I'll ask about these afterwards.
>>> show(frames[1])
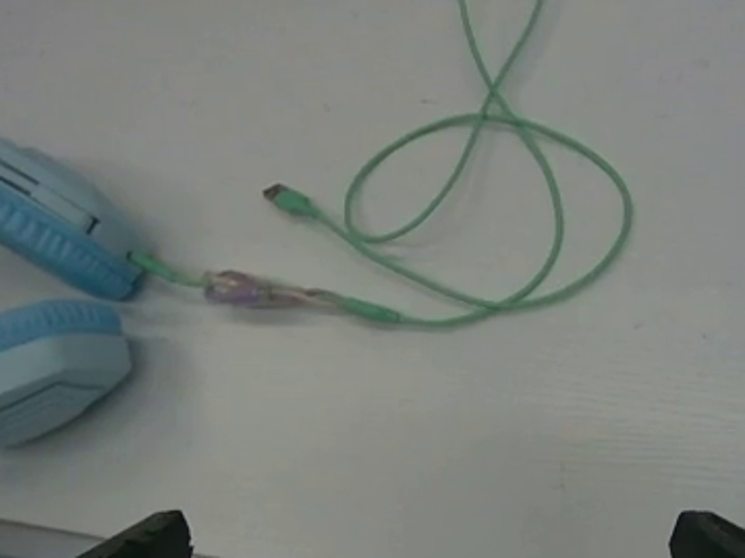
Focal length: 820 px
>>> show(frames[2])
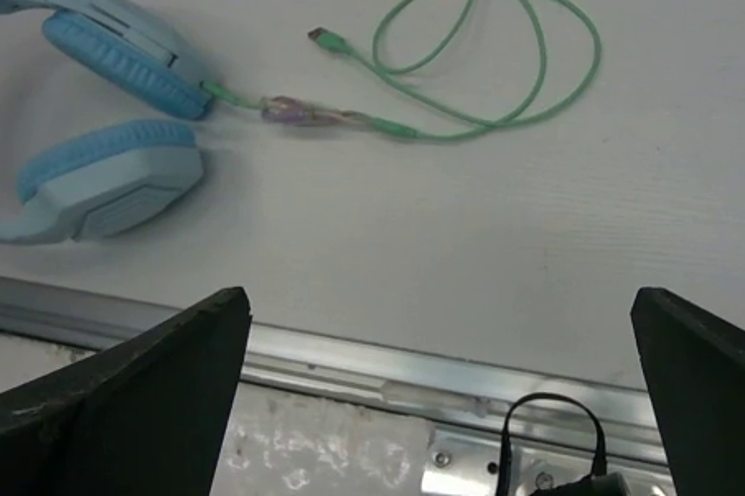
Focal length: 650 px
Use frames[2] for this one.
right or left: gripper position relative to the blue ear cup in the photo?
Right
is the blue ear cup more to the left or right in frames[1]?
Left
